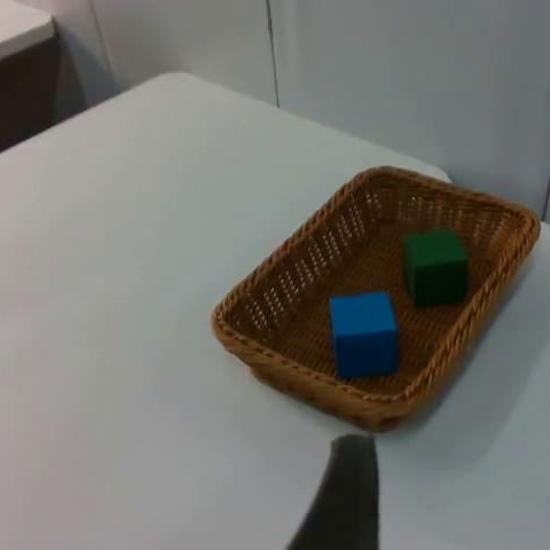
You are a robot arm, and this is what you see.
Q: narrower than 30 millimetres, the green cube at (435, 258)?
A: Nope.
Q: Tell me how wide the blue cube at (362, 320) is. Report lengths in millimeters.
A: 52
